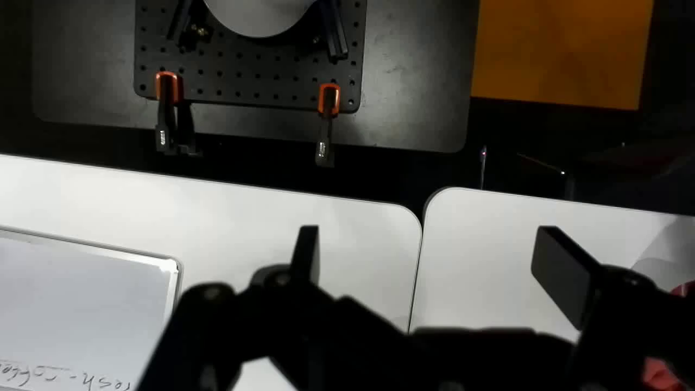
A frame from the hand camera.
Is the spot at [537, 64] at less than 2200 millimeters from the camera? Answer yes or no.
yes
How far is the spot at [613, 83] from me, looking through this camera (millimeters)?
approx. 1477 millimeters
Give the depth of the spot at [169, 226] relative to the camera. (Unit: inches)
approx. 26.0 inches
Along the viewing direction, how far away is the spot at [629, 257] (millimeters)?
approx. 699 millimeters
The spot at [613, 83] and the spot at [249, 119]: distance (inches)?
approx. 57.9 inches
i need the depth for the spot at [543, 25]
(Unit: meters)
approx. 1.431 meters
